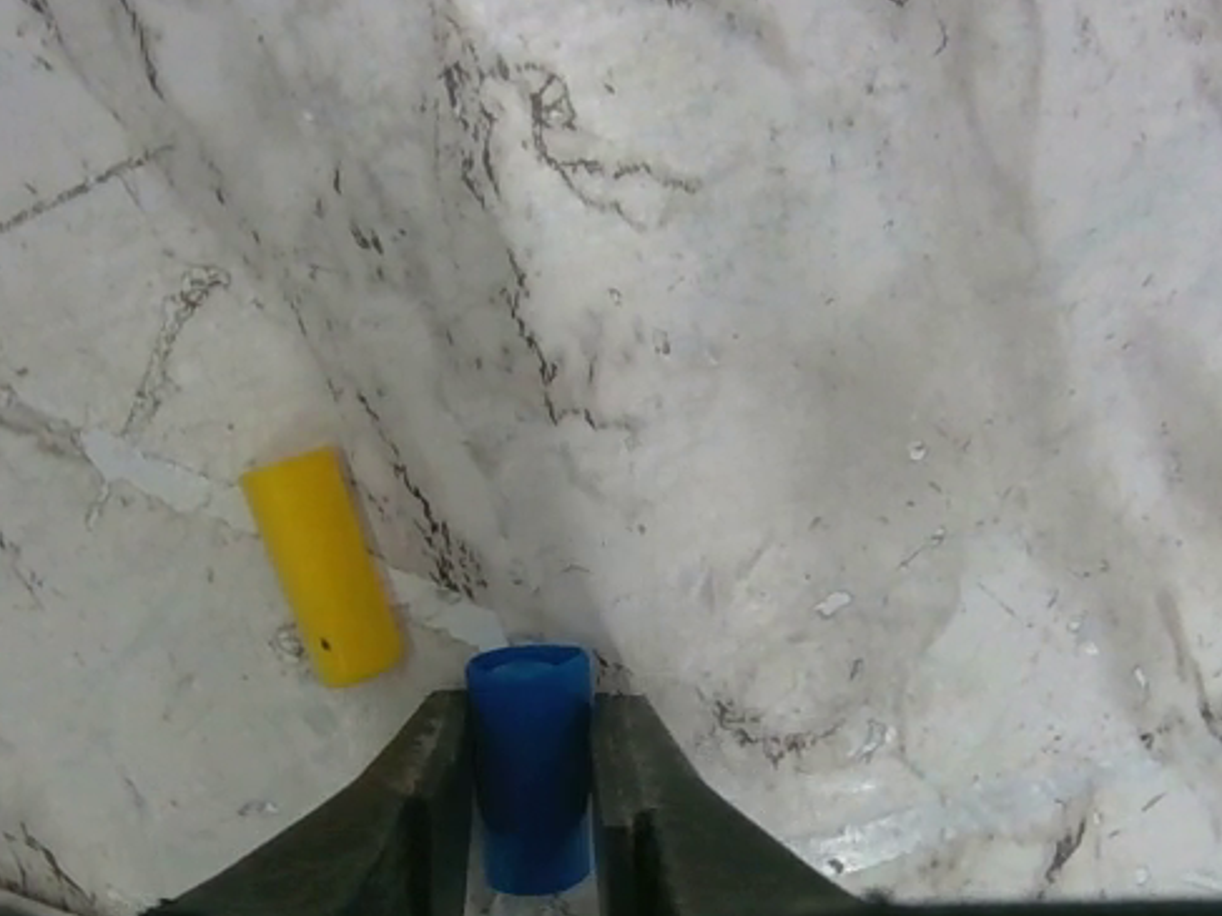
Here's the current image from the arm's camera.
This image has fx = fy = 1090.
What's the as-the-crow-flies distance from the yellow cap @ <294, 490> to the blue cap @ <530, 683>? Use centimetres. 3.9 centimetres
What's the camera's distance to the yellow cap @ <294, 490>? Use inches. 5.5 inches
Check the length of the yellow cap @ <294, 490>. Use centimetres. 3.0 centimetres
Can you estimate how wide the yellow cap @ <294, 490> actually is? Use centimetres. 1.2 centimetres
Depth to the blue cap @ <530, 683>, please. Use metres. 0.135 metres
